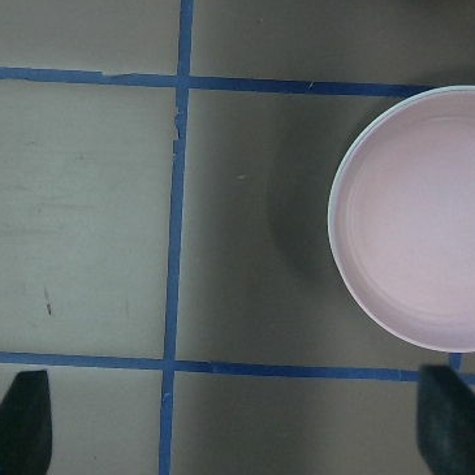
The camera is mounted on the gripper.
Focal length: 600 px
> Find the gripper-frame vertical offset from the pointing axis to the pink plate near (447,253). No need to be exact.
The gripper should go 51 mm down.
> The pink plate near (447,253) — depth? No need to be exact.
I'd estimate 491 mm.
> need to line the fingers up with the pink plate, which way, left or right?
My answer: right.
